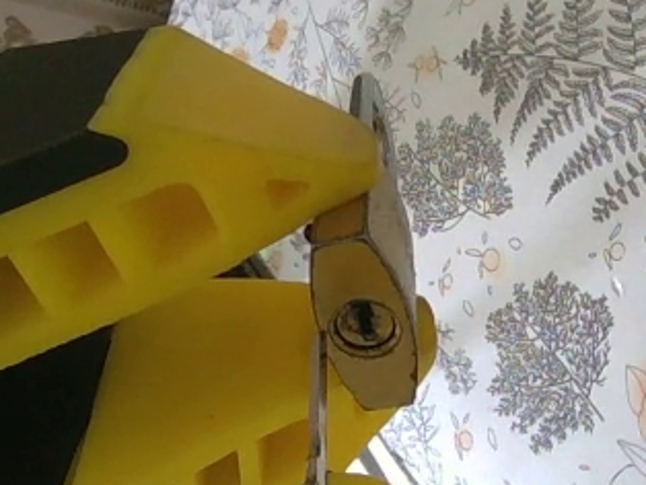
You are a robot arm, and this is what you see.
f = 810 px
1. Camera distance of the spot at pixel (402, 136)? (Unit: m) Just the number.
0.371
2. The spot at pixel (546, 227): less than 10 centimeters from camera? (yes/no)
no
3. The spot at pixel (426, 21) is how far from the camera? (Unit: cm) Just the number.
36.3
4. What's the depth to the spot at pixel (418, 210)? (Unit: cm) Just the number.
35.7
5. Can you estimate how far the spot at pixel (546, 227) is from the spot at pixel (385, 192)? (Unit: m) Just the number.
0.197
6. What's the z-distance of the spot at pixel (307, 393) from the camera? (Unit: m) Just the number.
0.121
